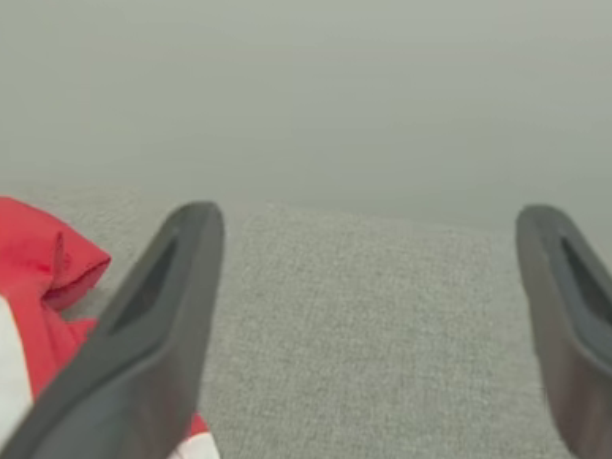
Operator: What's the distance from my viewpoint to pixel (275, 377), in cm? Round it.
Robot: 29 centimetres, roughly.
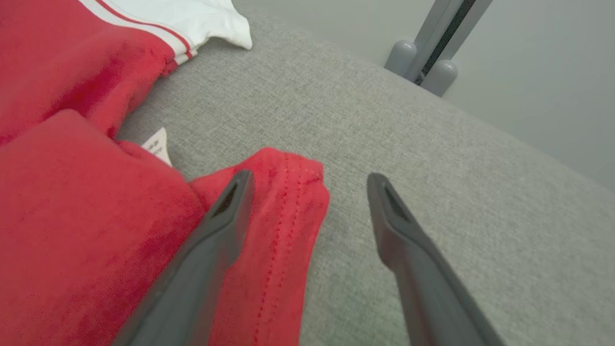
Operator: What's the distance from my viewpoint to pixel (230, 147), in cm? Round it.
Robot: 14 centimetres, roughly.
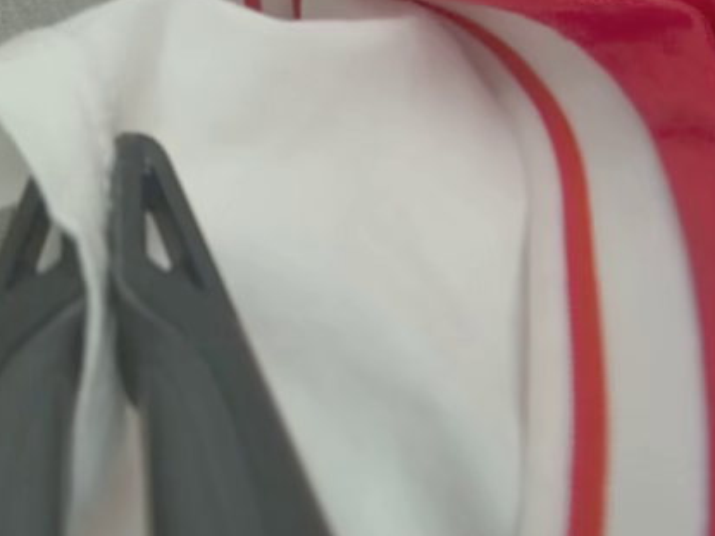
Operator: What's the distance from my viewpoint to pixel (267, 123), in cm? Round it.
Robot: 13 centimetres, roughly.
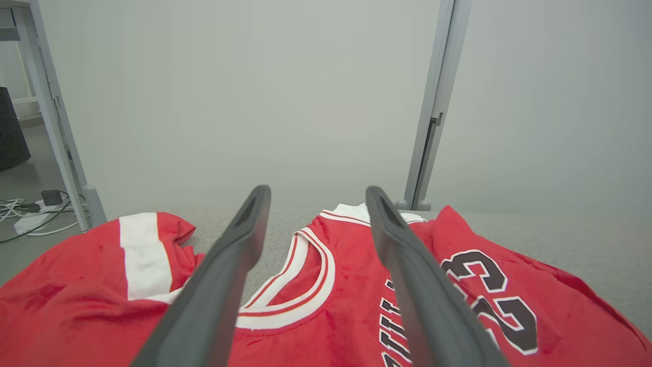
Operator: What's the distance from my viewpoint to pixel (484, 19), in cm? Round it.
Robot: 56 centimetres, roughly.
